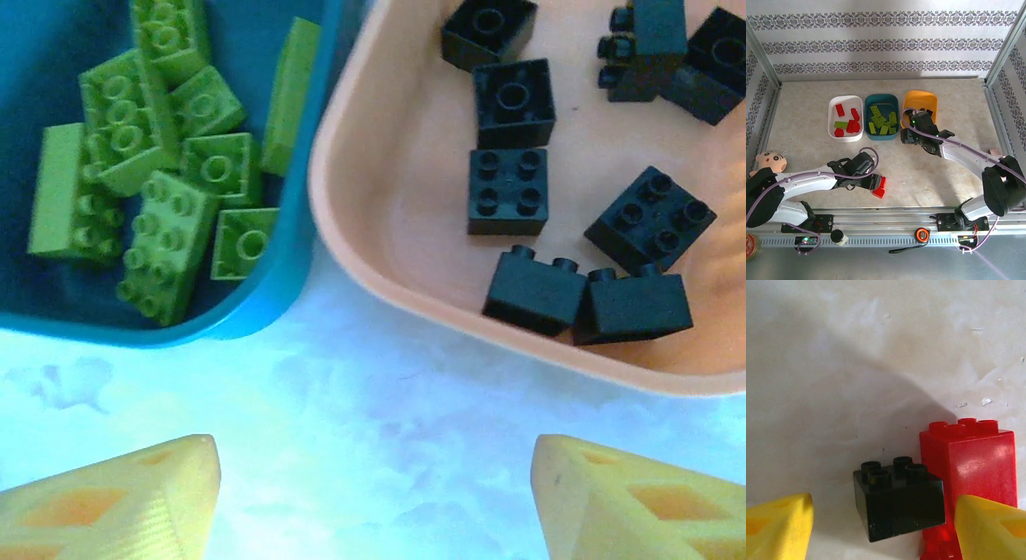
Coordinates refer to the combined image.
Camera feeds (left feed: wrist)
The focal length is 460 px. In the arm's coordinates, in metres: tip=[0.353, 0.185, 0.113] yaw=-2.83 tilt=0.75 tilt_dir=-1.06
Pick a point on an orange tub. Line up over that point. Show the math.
Orange tub: pixel (385, 234)
Where the gripper would land: (417, 436)
Gap right in the picture ≈ -0.011 m
Gap up in the picture ≈ 0.087 m
Picture right, in the arm's axes = (cos(yaw), sin(yaw)) = (cos(-2.83), sin(-2.83)) = (-0.952, -0.307)
Picture up, in the arm's axes = (-sin(yaw), cos(yaw)) = (0.307, -0.952)
Move = gap right × picture right + gap up × picture up = -0.011 × (-0.952, -0.307) + 0.087 × (0.307, -0.952) = (0.037, -0.079) m
Goal = tip + move = (0.353, 0.185) + (0.037, -0.079) = (0.390, 0.106) m
Distance to move = √(0.037² + (-0.079)²) = 0.087 m
Lined up already (within 0.02 m)? 0.087 ≥ 0.02, so no
